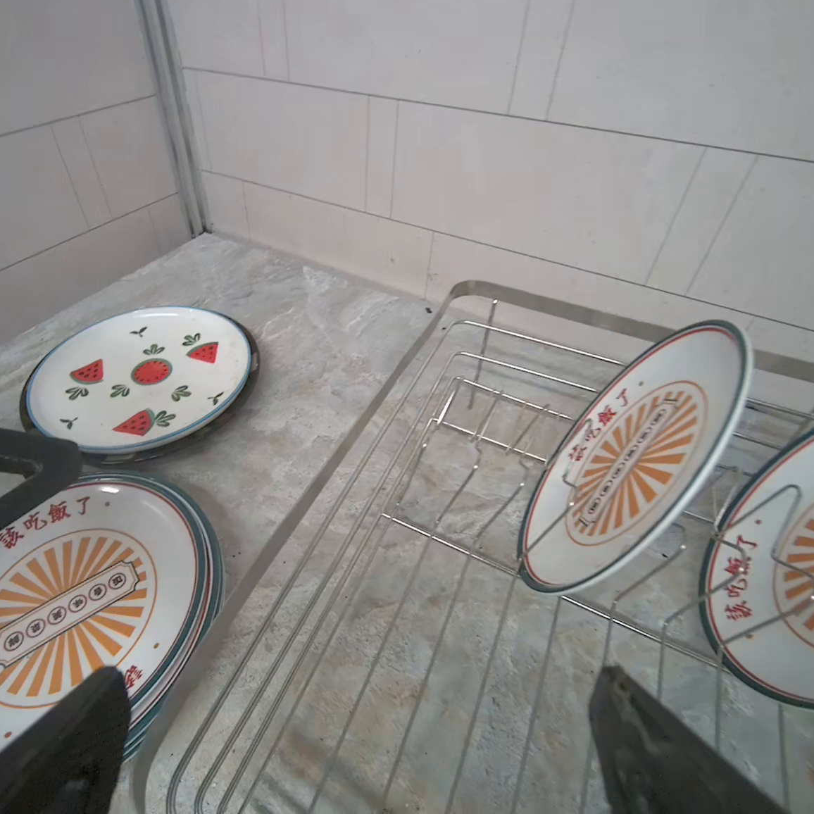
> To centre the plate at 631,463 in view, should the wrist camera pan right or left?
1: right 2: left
1: right
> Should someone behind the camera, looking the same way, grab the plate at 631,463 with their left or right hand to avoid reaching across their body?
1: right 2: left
1: right
